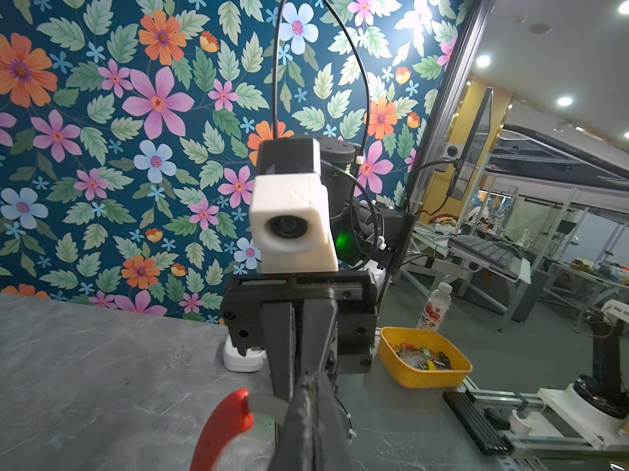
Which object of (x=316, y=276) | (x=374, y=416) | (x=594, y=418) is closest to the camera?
(x=316, y=276)

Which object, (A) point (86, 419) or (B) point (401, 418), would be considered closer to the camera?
(A) point (86, 419)

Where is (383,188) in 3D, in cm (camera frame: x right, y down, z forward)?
(18.8, -11.8, 71.9)

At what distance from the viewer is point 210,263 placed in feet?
2.327

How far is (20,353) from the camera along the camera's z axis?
0.461 meters

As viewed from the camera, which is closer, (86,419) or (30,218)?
(86,419)

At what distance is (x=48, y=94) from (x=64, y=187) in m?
0.179

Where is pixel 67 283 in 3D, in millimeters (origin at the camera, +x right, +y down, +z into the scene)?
(-612, 112, 652)

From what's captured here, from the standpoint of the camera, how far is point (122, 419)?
41.4 cm

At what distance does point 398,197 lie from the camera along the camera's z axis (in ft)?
2.406

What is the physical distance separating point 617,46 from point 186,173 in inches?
143.63

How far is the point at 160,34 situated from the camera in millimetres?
543

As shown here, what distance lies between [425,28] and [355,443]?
0.844 m

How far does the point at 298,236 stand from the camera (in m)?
0.131

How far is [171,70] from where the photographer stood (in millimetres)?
564

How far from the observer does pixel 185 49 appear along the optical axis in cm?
55.8

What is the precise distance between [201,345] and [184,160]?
0.404 metres

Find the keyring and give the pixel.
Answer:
[224,424]
